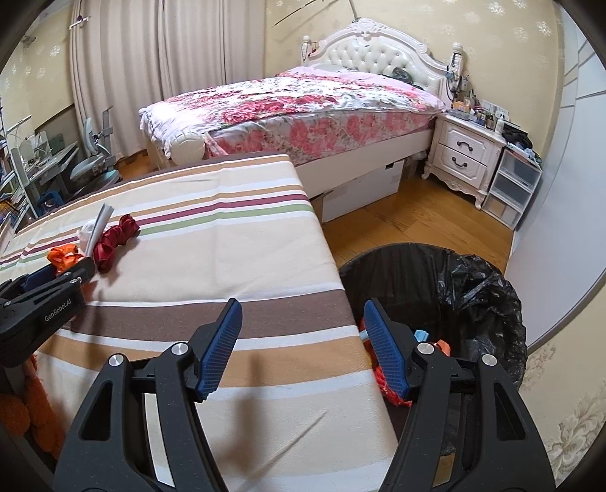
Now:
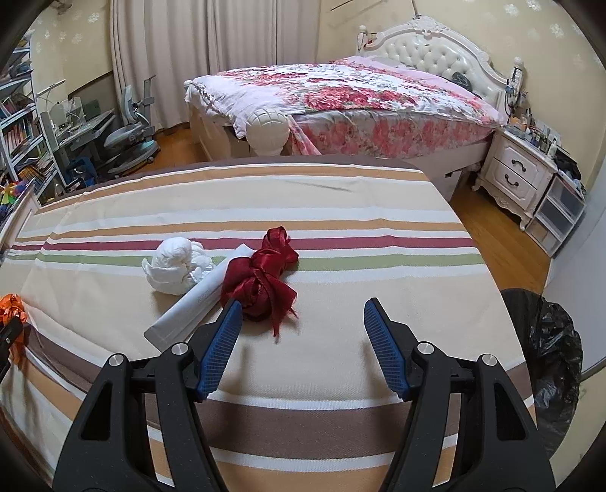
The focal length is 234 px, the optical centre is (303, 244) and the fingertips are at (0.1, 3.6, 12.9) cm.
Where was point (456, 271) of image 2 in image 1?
[265, 217]
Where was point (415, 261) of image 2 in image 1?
[231, 215]
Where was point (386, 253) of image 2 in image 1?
[210, 213]
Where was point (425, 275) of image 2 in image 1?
[234, 223]
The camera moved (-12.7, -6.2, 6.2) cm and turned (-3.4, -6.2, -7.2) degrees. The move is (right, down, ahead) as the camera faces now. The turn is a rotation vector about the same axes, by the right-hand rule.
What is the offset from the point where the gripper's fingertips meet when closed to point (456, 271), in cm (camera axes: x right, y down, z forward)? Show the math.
Same point in image 1: (265, 217)
Lens distortion: too large to triangulate
Depth by eye ≈ 15.8 cm
Right of the camera ≈ 12.2 cm
Down from the camera ≈ 2.2 cm
Offset = (right, down, depth) - fingertips = (12.2, 2.2, 15.8) - (0.1, 3.6, 12.9) = (12.1, -1.4, 2.9) cm
Between the fingers? no
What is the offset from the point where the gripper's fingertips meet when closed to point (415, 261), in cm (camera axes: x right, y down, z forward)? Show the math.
Same point in image 1: (231, 215)
Lens distortion: too large to triangulate
Depth by eye ≈ 16.5 cm
Right of the camera ≈ 8.6 cm
Down from the camera ≈ 1.3 cm
Offset = (right, down, depth) - fingertips = (8.6, 1.3, 16.5) - (0.1, 3.6, 12.9) = (8.5, -2.3, 3.6) cm
Between the fingers? no
